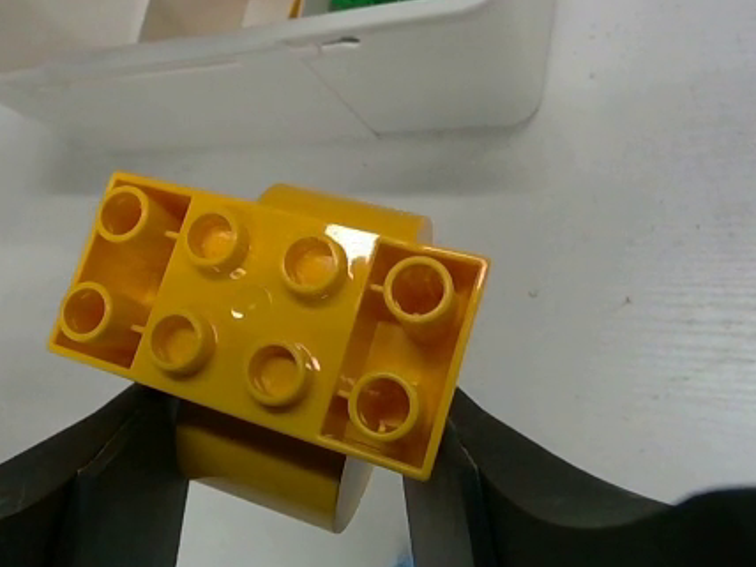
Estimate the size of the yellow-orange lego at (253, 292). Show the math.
Physical size: about 6.1 cm
Edge pixels: (89, 238), (460, 362)
Size in pixels = sqrt((460 - 89)^2 + (362 - 238)^2) = 391 px
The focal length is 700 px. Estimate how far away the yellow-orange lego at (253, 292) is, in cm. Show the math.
Distance = focal length * physical size / size in pixels = 700 * 6.1 / 391 = 10.9 cm
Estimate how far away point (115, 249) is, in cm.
11.3
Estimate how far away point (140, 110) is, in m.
0.32
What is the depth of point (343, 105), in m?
0.28
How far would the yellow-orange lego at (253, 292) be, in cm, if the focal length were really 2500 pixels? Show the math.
Distance = focal length * physical size / size in pixels = 2500 * 6.1 / 391 = 39.0 cm
